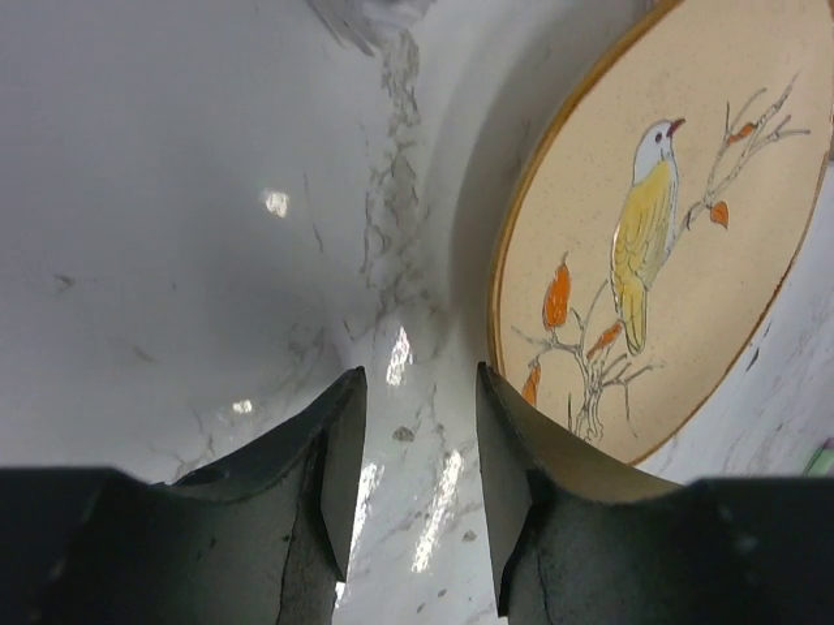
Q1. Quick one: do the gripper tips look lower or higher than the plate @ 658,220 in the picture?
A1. lower

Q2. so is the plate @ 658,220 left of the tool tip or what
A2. no

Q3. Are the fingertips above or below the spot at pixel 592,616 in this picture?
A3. above

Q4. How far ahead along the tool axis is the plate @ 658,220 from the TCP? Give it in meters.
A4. 0.074 m

